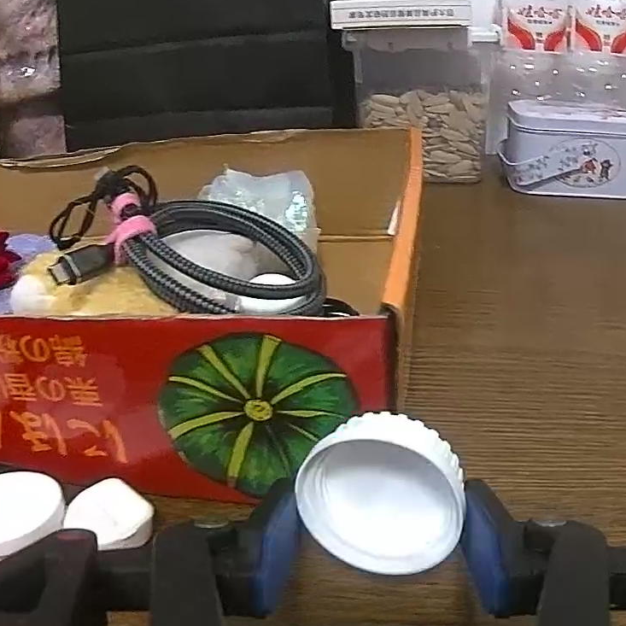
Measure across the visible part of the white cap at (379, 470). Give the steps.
Real span ≈ 3.5 cm
Edges: (379, 412), (379, 573)
Span in the image = 573 - 412 = 161 px
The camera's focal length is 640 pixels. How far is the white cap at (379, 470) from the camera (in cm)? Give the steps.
Depth = focal length · real span / span in the image = 640 · 3.5 / 161 = 13.9 cm
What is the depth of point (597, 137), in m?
0.452
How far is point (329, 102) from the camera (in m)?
0.480
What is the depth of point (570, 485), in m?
0.206
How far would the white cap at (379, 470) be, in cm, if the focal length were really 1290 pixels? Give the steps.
Depth = focal length · real span / span in the image = 1290 · 3.5 / 161 = 28.0 cm
